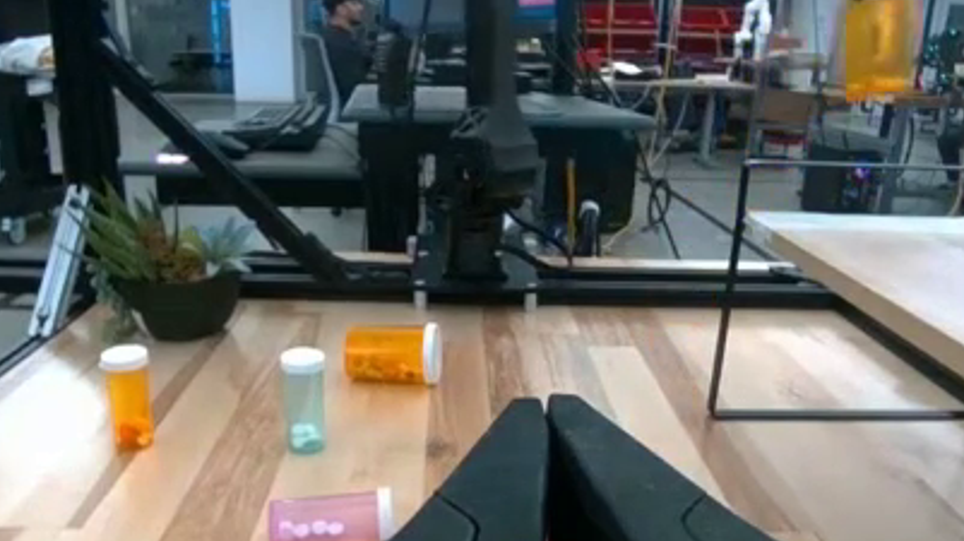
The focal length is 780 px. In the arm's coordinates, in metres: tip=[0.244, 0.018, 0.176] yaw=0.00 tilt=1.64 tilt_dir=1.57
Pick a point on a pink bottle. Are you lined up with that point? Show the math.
Pink bottle: at (342, 518)
Going straight down, the gripper lands: below the picture
Gap right in the picture: about -0.079 m
Gap up in the picture: about 0.276 m
Picture right, in the arm's axes = (cos(yaw), sin(yaw)) = (cos(0.00), sin(0.00)) = (1.000, 0.000)
Picture up, in the arm's axes = (-sin(yaw), cos(yaw)) = (0.000, 1.000)
Move = gap right * picture right + gap up * picture up = -0.079 * (1.000, 0.000) + 0.276 * (0.000, 1.000) = (-0.079, 0.276) m
Target = tip + move = (0.244, 0.018) + (-0.079, 0.276) = (0.165, 0.294) m
Length of the move = sqrt((-0.079)^2 + 0.276^2) = 0.287 m
Lined up (within 0.02 m)? 0.287 >= 0.02, so no
